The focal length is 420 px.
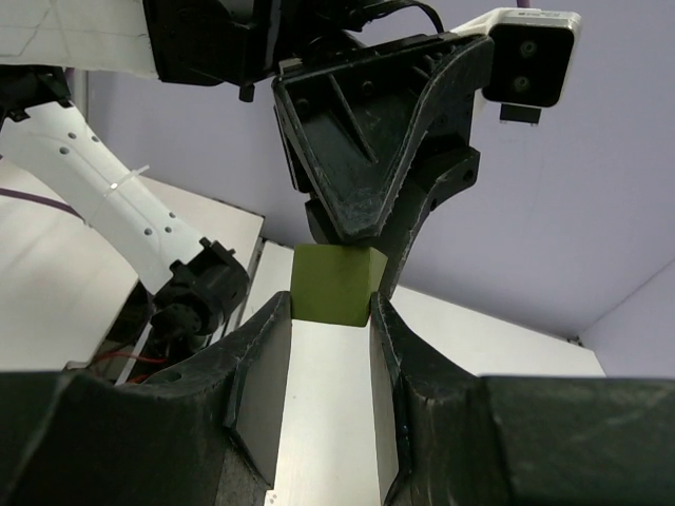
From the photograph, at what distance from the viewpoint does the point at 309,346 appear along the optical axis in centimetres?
9.8

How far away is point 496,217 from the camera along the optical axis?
28.66 inches

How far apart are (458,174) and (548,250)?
627 millimetres

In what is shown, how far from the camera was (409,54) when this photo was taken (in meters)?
0.186

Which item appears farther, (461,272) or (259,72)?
(461,272)

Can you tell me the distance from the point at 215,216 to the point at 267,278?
5.92 inches

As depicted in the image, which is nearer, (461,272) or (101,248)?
(101,248)

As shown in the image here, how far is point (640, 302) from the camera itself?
78.7 cm

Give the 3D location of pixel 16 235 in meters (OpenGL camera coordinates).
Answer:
(-0.427, 0.019, -0.528)

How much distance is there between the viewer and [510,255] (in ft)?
2.553

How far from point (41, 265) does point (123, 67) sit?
344 millimetres

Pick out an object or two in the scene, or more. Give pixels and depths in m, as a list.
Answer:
- block (332,283): 0.147 m

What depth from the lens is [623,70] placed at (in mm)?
567

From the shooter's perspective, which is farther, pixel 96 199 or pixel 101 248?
pixel 101 248

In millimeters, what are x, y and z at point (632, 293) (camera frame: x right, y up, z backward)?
(565, -86, -811)

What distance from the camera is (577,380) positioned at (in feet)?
0.119

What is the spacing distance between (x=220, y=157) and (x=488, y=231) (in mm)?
483

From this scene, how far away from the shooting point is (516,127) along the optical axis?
625 millimetres
